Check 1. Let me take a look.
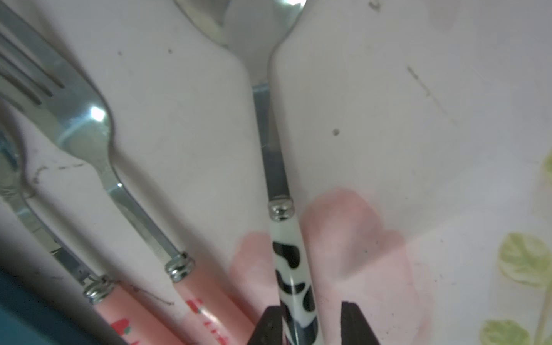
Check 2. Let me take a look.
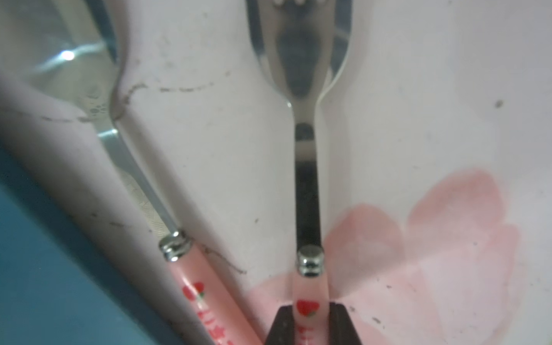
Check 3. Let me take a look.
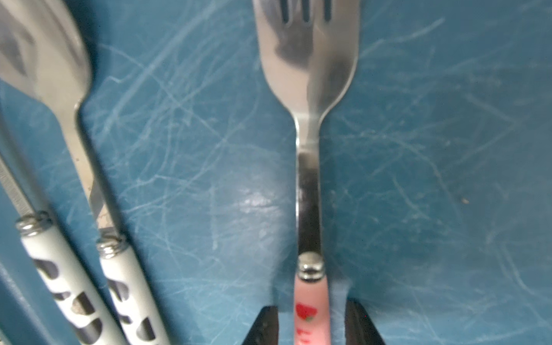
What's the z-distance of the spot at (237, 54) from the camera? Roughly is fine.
3 in.
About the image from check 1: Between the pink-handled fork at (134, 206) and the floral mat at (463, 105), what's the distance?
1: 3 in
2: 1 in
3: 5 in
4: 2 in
3
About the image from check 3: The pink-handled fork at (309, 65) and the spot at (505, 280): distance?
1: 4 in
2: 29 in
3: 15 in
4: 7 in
1
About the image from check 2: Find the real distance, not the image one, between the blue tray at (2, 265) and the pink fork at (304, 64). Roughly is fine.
5 in.
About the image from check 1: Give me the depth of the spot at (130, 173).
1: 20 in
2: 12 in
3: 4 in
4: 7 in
3
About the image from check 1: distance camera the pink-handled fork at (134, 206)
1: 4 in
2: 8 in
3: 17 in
1
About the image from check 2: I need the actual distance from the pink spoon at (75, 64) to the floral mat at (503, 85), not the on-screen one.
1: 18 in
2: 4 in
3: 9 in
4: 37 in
2
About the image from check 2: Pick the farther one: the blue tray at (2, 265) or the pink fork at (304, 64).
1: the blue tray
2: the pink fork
1
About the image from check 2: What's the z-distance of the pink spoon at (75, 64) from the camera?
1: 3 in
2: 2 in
1
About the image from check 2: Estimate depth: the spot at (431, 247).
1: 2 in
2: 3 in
2
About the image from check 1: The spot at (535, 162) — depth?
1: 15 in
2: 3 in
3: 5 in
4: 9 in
2
